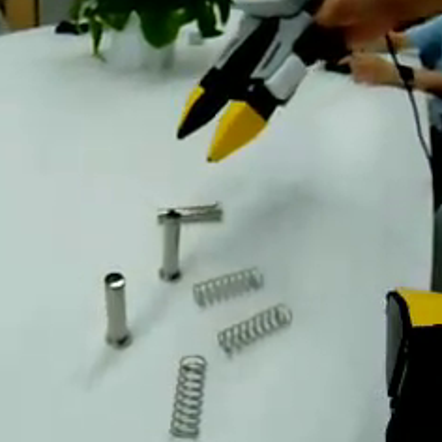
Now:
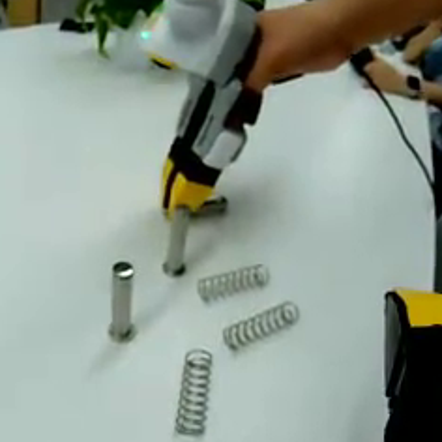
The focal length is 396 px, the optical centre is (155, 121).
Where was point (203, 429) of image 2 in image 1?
[197, 432]
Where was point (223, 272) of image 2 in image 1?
[218, 276]
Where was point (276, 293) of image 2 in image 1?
[270, 295]
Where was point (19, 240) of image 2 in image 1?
[18, 251]
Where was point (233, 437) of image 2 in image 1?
[226, 439]
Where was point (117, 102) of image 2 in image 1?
[113, 105]
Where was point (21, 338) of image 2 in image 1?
[22, 347]
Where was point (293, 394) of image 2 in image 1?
[286, 396]
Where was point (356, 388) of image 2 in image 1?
[350, 389]
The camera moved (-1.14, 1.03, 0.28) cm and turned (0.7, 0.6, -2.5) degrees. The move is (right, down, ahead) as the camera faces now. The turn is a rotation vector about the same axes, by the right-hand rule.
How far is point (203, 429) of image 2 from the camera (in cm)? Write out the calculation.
Same point in image 1: (197, 432)
Lens distortion: too large to triangulate
Depth ~ 16.4 cm
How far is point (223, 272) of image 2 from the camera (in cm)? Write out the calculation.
Same point in image 1: (218, 276)
Lens distortion: too large to triangulate
Depth ~ 28.8 cm
